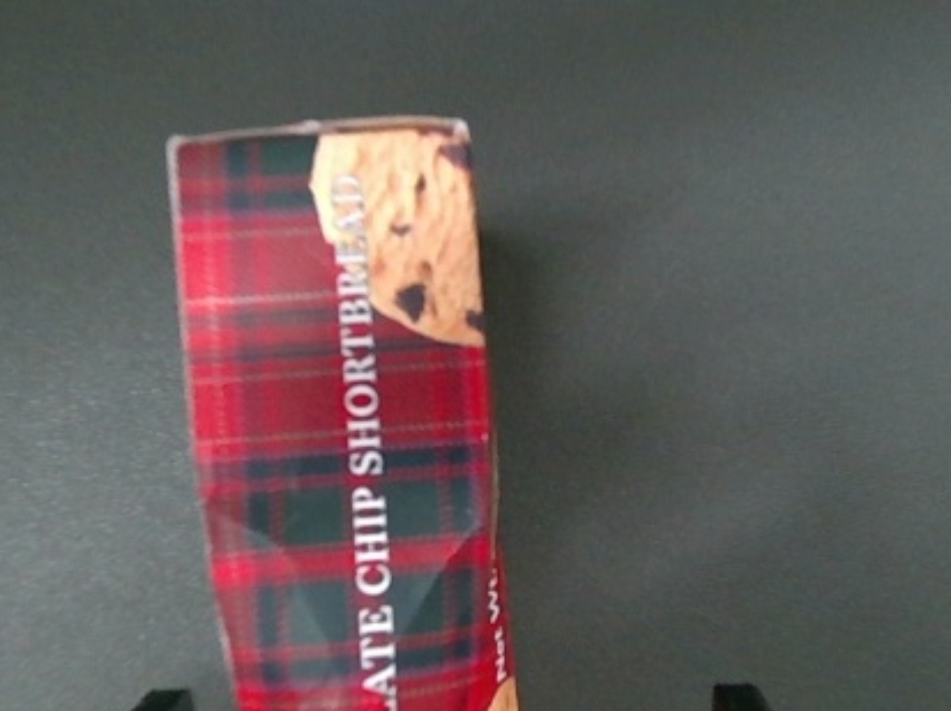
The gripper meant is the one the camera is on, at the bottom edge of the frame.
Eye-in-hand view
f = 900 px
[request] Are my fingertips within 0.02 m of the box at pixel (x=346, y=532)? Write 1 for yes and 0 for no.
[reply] 0
